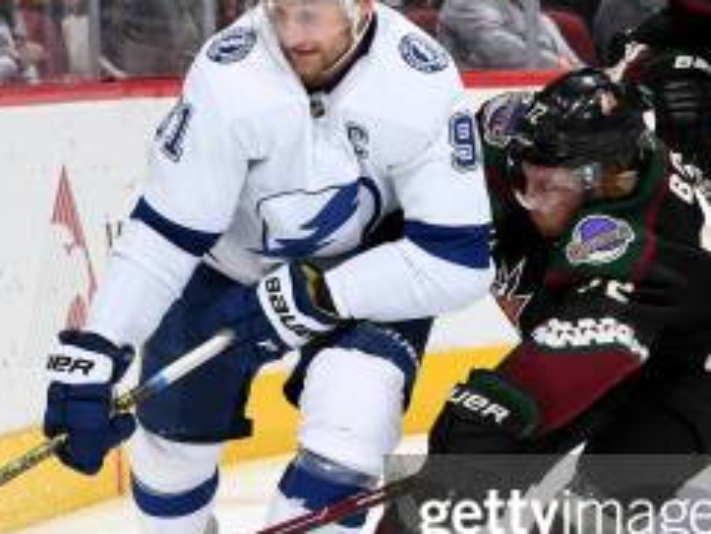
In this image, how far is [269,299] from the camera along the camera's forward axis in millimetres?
7727

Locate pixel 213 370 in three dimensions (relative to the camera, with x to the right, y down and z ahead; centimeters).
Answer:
(-22, 16, 832)

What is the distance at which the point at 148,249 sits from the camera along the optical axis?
310 inches

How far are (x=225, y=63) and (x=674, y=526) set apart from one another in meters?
1.33

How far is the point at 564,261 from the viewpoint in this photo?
7.81 metres

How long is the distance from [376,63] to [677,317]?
61 cm

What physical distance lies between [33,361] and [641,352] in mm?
3711

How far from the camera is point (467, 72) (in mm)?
14303

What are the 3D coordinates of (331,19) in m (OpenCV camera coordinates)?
(-0.03, -0.34, 7.52)

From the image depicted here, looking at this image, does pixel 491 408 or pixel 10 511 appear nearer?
pixel 491 408

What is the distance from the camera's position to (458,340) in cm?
1408

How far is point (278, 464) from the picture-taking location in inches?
502

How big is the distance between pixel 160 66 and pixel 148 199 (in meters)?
5.27

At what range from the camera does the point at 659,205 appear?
7980 mm

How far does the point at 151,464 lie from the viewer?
8.44m

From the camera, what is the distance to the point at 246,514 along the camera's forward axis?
449 inches

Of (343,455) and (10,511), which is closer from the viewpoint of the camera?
(343,455)

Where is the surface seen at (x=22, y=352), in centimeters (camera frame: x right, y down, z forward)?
(-69, 18, 1124)

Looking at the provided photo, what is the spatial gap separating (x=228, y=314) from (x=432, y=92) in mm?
665

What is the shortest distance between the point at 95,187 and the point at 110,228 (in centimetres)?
11
